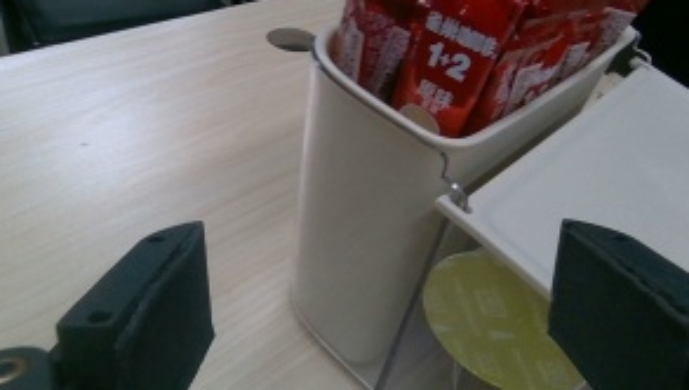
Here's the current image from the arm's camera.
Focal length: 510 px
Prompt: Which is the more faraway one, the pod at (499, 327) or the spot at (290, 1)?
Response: the spot at (290, 1)

